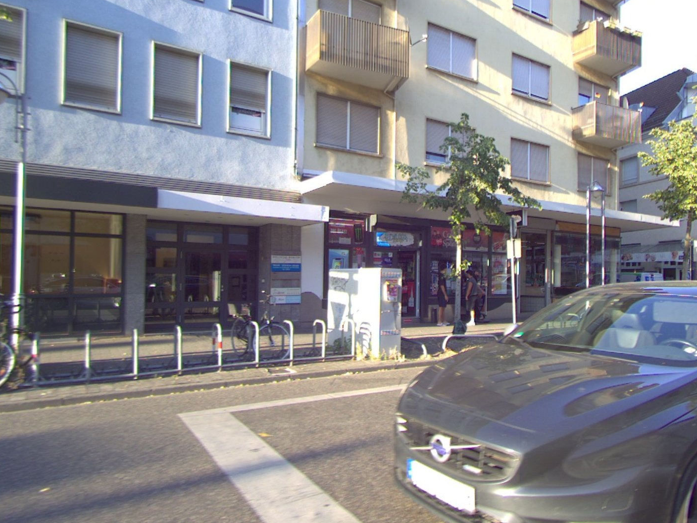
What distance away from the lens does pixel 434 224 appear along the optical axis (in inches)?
634

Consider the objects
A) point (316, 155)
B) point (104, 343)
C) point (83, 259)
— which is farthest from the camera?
point (83, 259)

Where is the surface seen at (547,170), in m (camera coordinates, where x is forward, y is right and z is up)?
(18.90, 7.83, 3.43)

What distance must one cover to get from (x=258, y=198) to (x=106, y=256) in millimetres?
6181

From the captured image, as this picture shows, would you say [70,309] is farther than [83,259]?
No

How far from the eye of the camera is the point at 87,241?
50.3ft

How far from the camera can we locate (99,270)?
15.5m

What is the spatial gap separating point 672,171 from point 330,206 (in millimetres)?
11235

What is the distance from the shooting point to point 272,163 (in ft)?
43.2

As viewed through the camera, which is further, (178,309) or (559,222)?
(559,222)

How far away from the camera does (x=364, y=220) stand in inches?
578

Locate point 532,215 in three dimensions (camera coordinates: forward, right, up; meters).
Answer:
(18.08, 6.91, 1.67)

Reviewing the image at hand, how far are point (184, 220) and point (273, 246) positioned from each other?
7.81ft

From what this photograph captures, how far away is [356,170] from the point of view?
47.8ft

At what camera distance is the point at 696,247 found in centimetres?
1718

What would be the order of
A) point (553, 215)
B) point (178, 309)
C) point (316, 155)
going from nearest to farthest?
point (178, 309) < point (316, 155) < point (553, 215)

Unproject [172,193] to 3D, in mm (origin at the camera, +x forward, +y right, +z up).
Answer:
(10447, -3718, 1370)

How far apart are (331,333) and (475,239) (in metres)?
8.44

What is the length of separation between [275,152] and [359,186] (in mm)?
2470

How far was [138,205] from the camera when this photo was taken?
10.5m

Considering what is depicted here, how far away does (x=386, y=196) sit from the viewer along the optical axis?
14577mm

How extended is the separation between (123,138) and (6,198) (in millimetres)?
2765

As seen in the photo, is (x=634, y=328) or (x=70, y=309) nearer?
(x=634, y=328)
